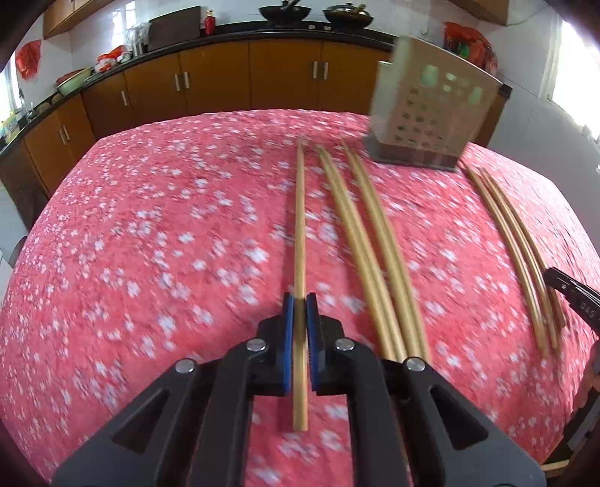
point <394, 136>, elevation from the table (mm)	32
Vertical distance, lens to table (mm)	127
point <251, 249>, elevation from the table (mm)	0
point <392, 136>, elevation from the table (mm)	33
